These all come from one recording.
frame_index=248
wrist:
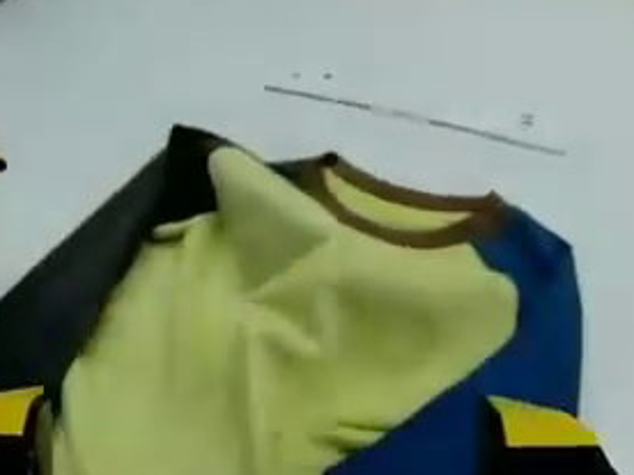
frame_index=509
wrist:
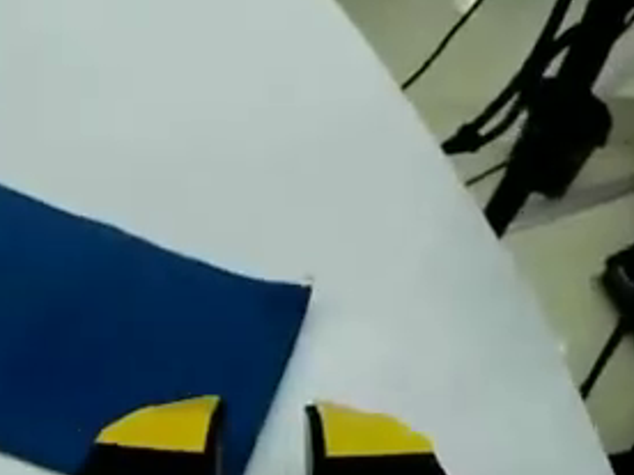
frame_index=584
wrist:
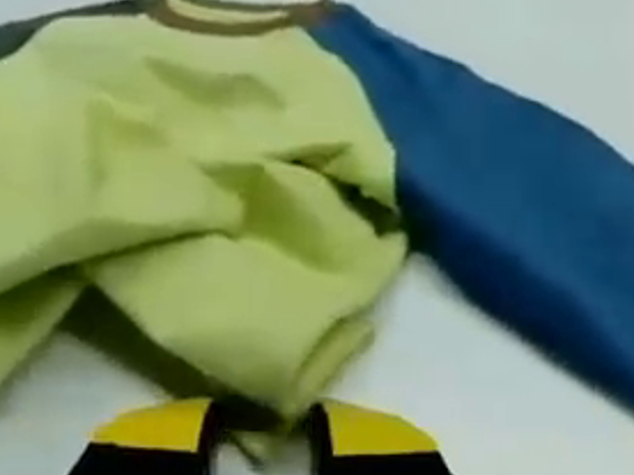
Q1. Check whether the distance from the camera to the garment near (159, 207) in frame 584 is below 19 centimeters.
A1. Yes.

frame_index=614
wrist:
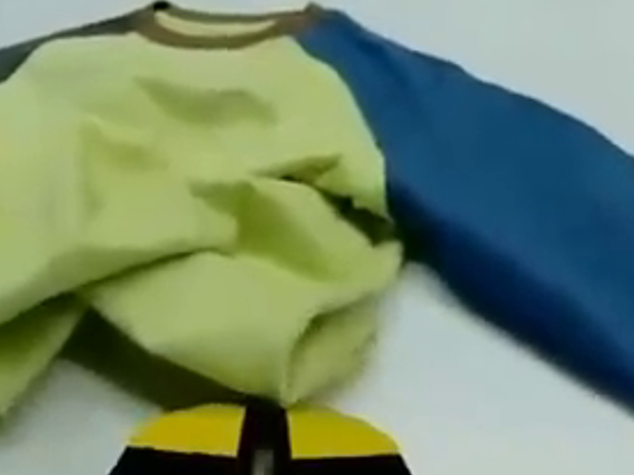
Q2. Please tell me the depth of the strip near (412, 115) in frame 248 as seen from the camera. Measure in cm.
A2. 39.6 centimeters.

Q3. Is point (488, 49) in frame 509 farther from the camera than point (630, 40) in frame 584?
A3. Yes.

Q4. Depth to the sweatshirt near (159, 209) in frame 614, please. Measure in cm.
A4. 13.4 centimeters.

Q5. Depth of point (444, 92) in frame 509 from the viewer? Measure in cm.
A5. 175.6 centimeters.

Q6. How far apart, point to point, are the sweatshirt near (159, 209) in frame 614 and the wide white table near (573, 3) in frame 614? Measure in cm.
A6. 37.1 centimeters.

